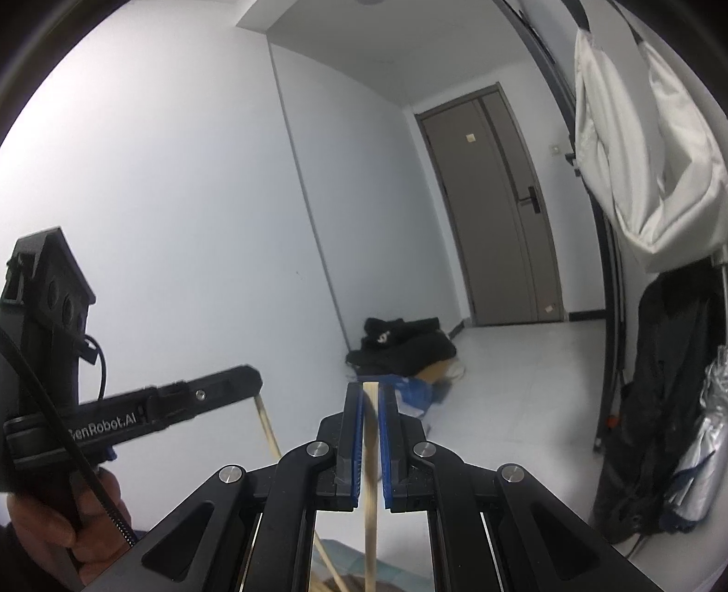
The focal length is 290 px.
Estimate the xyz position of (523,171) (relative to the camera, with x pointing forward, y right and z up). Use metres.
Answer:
(1.812, 1.219, 0.994)

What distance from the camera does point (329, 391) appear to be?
1.277m

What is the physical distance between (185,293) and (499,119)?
2.393m

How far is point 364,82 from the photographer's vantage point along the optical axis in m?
1.866

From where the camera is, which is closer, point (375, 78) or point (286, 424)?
point (286, 424)

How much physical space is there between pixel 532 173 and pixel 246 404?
2.351m

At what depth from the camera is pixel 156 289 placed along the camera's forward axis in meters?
0.783

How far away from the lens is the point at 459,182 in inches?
86.60

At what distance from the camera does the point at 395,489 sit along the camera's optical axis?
65 mm

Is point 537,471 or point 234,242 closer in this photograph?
point 537,471

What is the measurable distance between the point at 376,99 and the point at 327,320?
1875mm

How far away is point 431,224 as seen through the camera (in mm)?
2245

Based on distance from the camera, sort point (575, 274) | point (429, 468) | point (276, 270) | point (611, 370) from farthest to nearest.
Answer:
1. point (575, 274)
2. point (276, 270)
3. point (611, 370)
4. point (429, 468)

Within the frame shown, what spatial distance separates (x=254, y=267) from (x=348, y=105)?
138.1 cm

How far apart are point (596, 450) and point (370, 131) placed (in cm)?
222.9

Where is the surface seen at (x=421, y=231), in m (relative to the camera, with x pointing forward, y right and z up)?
(2.110, 0.433, 0.499)

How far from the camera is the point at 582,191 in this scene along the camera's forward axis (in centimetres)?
154.3

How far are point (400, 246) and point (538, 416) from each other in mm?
1323

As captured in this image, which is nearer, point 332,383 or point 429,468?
point 429,468

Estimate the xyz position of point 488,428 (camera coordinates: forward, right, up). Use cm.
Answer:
(106.7, 54.9, -57.5)

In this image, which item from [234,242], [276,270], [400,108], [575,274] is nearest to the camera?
[234,242]

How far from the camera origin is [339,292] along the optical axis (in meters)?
1.414

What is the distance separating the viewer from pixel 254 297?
3.502 ft
